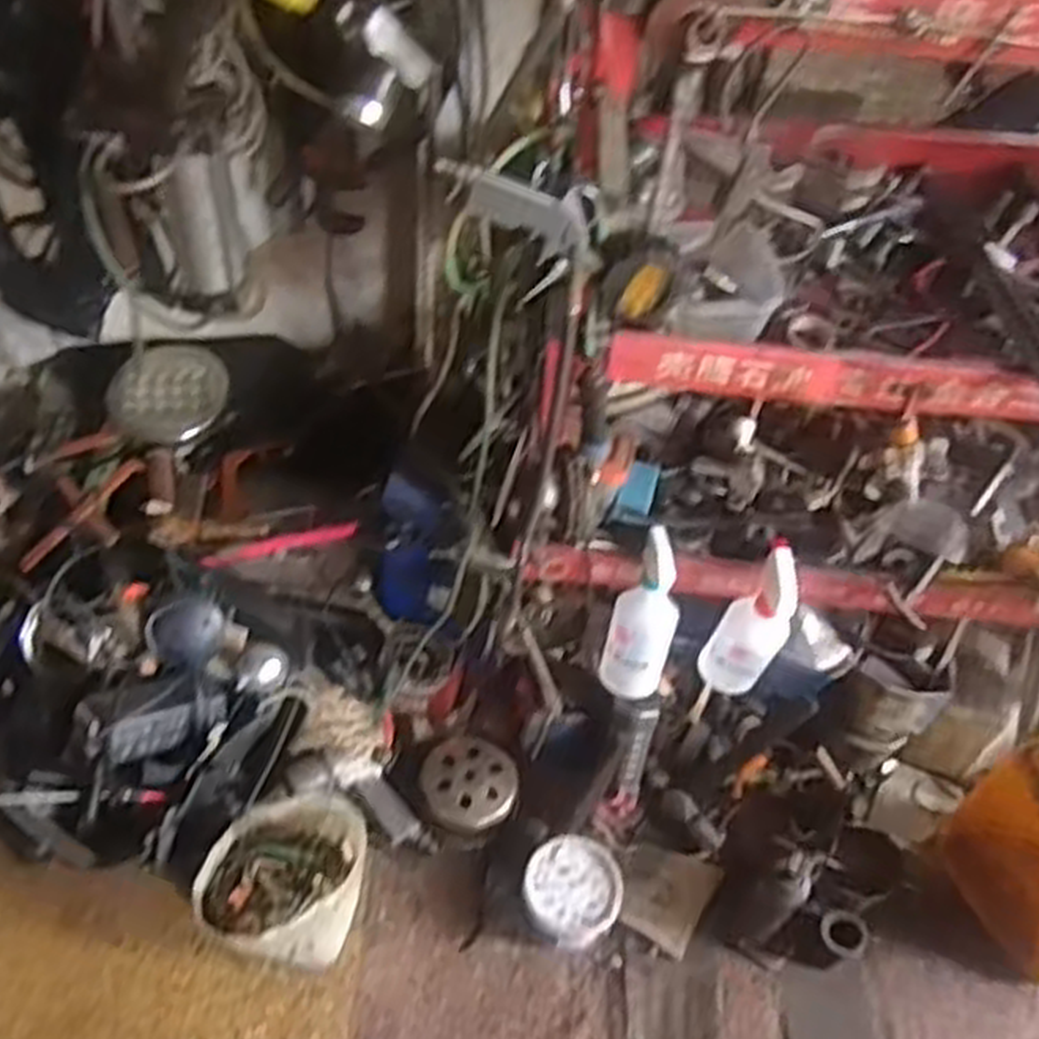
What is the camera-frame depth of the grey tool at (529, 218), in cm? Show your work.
Opposite edges: (434, 163), (597, 257)
Physical size across the line of sight ~ 15.1 cm
Apparent size = sqrt((597 - 434)**2 + (257 - 163)**2) = 188 px
Focal length ~ 1070 px
Depth = focal length * physical size / apparent size = 1070 * 15.1 / 188 = 85.9 cm
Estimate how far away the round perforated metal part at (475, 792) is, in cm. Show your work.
Opposite edges: (468, 733), (468, 837)
Physical size across the line of sight ~ 14.1 cm
Apparent size = 837 - 733 = 104 px
Depth = focal length * physical size / apparent size = 1070 * 14.1 / 104 = 145.1 cm
